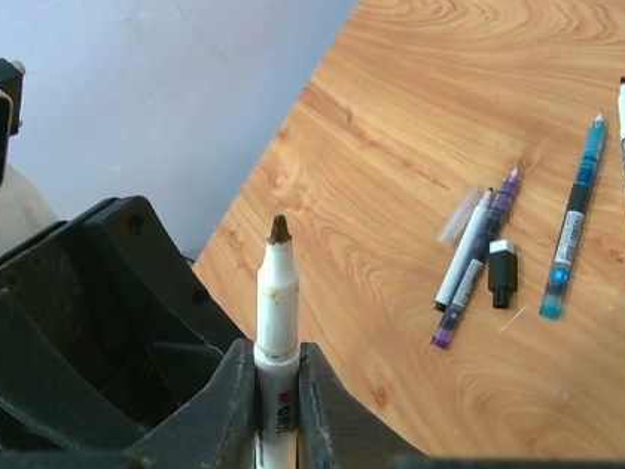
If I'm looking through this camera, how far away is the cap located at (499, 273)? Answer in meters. Around 0.337m.
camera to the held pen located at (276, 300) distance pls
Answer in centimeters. Looks like 11.0cm.
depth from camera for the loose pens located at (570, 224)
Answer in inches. Maybe 12.5in.
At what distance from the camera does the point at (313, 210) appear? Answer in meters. Roughly 0.531m.
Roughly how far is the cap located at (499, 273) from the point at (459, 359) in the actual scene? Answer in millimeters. Roughly 57mm.
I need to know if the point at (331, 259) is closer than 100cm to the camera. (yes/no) yes
